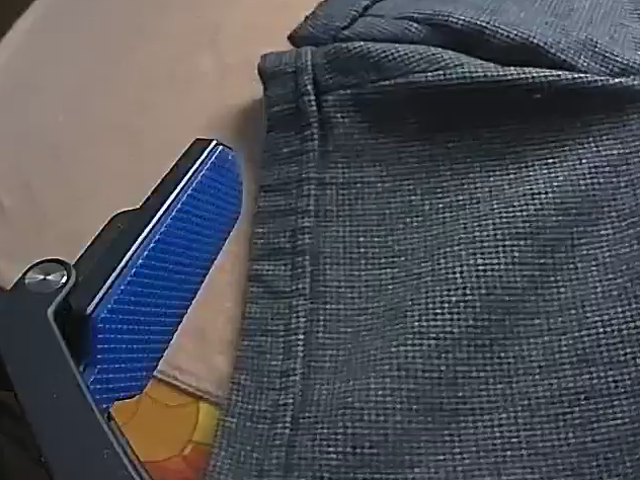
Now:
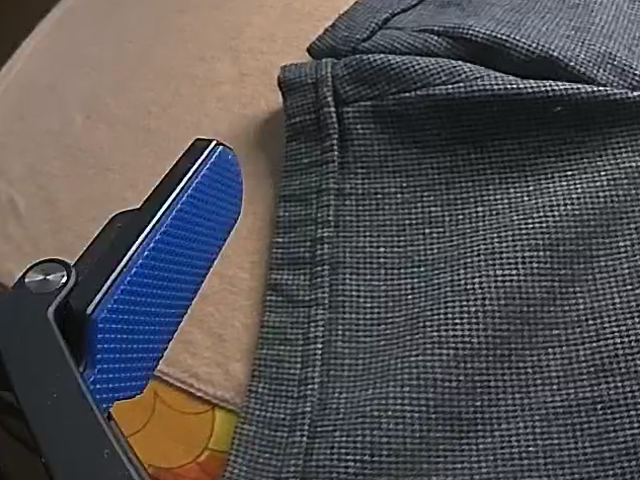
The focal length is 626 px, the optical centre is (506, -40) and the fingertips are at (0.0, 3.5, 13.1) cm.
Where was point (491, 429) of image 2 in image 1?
[473, 420]
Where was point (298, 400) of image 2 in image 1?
[280, 392]
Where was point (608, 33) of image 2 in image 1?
[587, 20]
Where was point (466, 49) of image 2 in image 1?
[445, 36]
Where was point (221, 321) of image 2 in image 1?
[205, 314]
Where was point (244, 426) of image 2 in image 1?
[227, 419]
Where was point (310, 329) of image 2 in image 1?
[291, 320]
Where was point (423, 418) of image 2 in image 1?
[405, 410]
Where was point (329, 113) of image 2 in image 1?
[309, 102]
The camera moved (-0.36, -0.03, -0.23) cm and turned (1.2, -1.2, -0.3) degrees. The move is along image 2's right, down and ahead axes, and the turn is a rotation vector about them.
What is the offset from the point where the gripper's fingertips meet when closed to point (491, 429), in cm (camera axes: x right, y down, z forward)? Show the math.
Same point in image 1: (473, 420)
Lens distortion: too large to triangulate
Depth ~ 18.2 cm
Right of the camera ~ -0.6 cm
Down from the camera ~ 17.2 cm
Offset = (right, down, depth) - fingertips = (-0.6, 17.2, 18.2) - (0.0, 3.5, 13.1) = (-0.6, 13.7, 5.1) cm
Between the fingers? no
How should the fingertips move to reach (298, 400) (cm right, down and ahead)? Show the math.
Same point in image 1: (280, 392)
Lens distortion: too large to triangulate
Depth ~ 18.6 cm
Right of the camera ~ -8.0 cm
Down from the camera ~ 16.9 cm
Offset = (right, down, depth) - fingertips = (-8.0, 16.9, 18.6) - (0.0, 3.5, 13.1) = (-8.0, 13.4, 5.5) cm
Between the fingers? no
